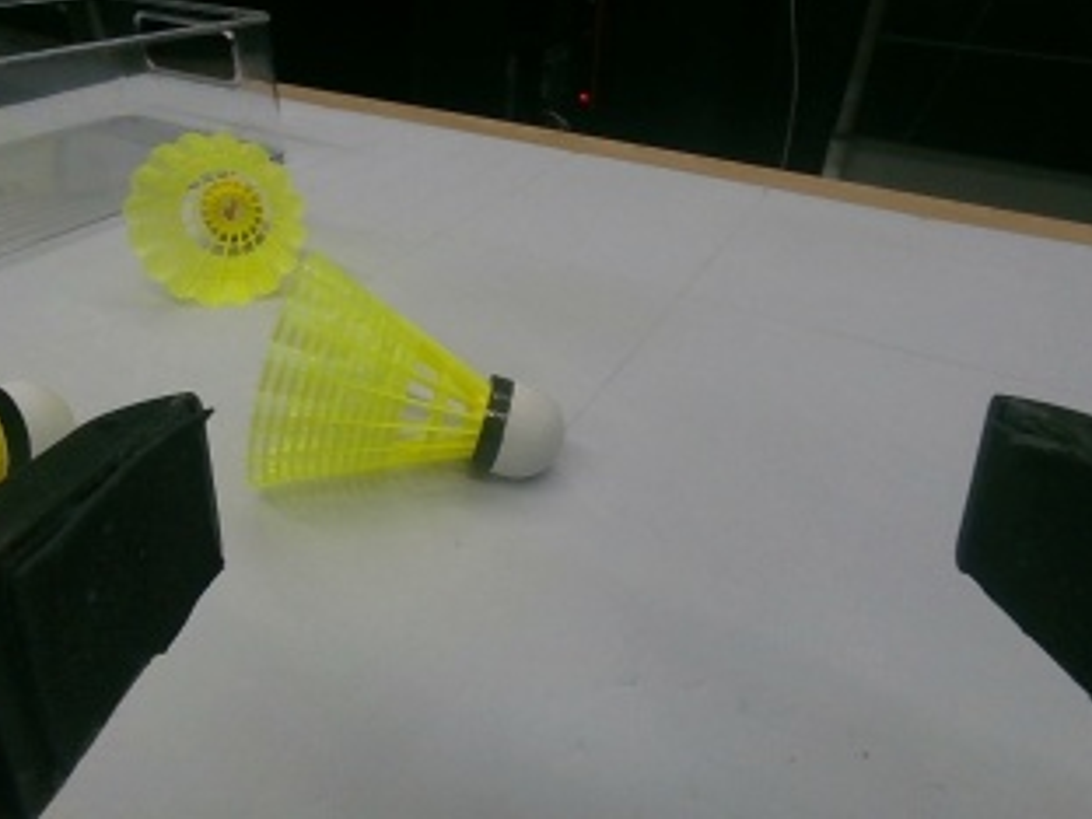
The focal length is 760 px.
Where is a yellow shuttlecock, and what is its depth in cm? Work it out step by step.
Position in the image: (211, 204)
Edge pixels: (213, 134), (213, 302)
Size in the image = 302 - 134 = 168 px
Physical size ~ 6.3 cm
Depth = focal length * physical size / size in the image = 760 * 6.3 / 168 = 28.5 cm
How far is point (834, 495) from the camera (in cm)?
21.6
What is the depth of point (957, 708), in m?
0.161
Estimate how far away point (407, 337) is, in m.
0.200
